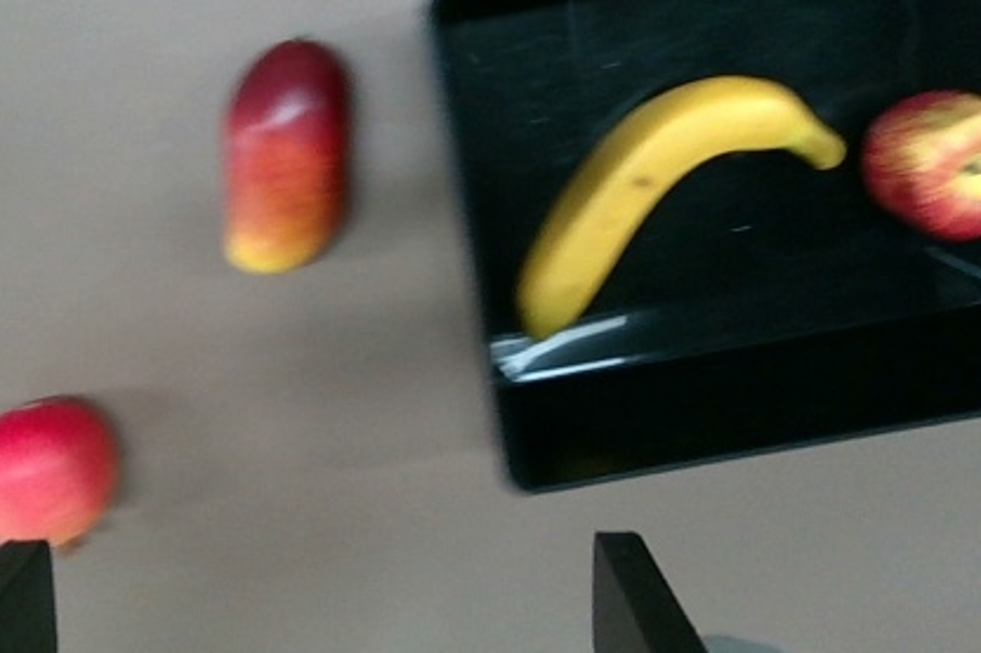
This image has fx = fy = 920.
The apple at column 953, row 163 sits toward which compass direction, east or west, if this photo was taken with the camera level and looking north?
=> east
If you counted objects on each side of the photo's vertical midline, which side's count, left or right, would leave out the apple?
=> left
